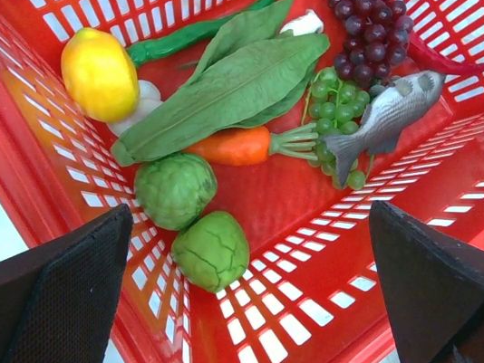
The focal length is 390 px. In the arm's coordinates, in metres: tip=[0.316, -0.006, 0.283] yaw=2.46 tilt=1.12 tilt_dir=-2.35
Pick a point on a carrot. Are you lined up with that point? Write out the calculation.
Carrot: at (239, 147)
Going straight down, the gripper lands at: (204, 236)
Error right in the image ≈ 0.033 m
Error up in the image ≈ 0.088 m
Image right, in the arm's axes = (cos(yaw), sin(yaw)) = (cos(2.46), sin(2.46)) = (-0.777, 0.630)
Image up, in the arm's axes = (-sin(yaw), cos(yaw)) = (-0.630, -0.777)
Move = error right × image right + error up × image up = 0.033 × (-0.777, 0.630) + 0.088 × (-0.630, -0.777) = (-0.081, -0.048) m
Goal = tip + move = (0.316, -0.006) + (-0.081, -0.048) = (0.235, -0.054) m
Length of the move = √((-0.081)² + (-0.048)²) = 0.094 m
Lined up (within 0.02 m)? 0.094 ≥ 0.02, so no
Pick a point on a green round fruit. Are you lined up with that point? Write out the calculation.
Green round fruit: at (210, 248)
Going straight down, the gripper lands at: (204, 236)
Error right in the image ≈ 0.005 m
Error up in the image ≈ -0.010 m
Image right, in the arm's axes = (cos(yaw), sin(yaw)) = (cos(2.46), sin(2.46)) = (-0.777, 0.630)
Image up, in the arm's axes = (-sin(yaw), cos(yaw)) = (-0.630, -0.777)
Move = error right × image right + error up × image up = 0.005 × (-0.777, 0.630) + (-0.010) × (-0.630, -0.777) = (0.002, 0.011) m
Goal = tip + move = (0.316, -0.006) + (0.002, 0.011) = (0.318, 0.005) m
Length of the move = √(0.002² + 0.011²) = 0.011 m
Lined up (within 0.02 m)? 0.011 < 0.02, so yes
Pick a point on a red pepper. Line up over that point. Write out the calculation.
Red pepper: at (431, 61)
Going straight down, the gripper lands at: (204, 236)
Error right in the image ≈ 0.253 m
Error up in the image ≈ 0.202 m
Image right, in the arm's axes = (cos(yaw), sin(yaw)) = (cos(2.46), sin(2.46)) = (-0.777, 0.630)
Image up, in the arm's axes = (-sin(yaw), cos(yaw)) = (-0.630, -0.777)
Move = error right × image right + error up × image up = 0.253 × (-0.777, 0.630) + 0.202 × (-0.630, -0.777) = (-0.324, 0.002) m
Goal = tip + move = (0.316, -0.006) + (-0.324, 0.002) = (-0.008, -0.004) m
Length of the move = √((-0.324)² + 0.002²) = 0.324 m
Lined up before moving (within 0.02 m)? 0.324 ≥ 0.02, so no
